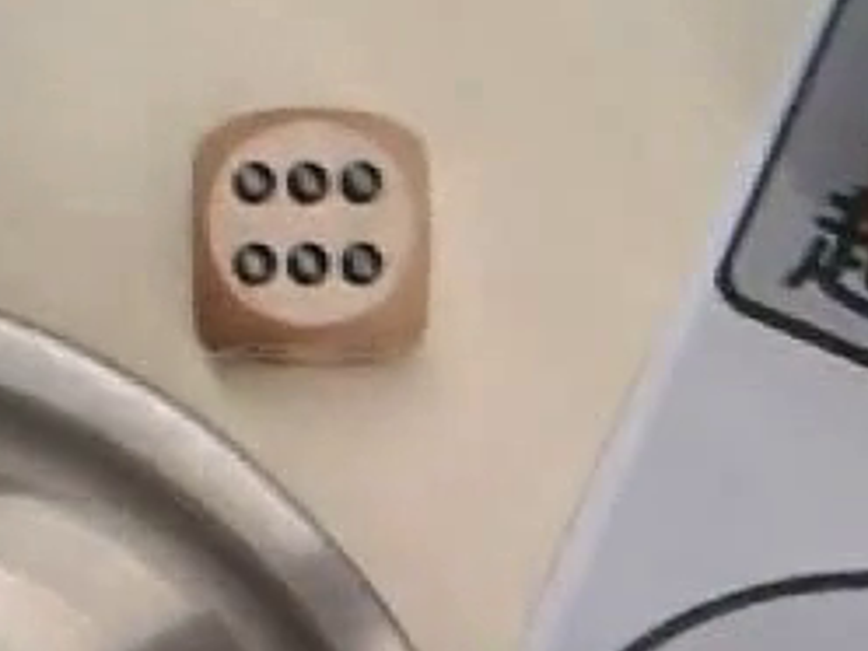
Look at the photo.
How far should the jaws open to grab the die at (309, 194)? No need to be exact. roughly 0.03 m
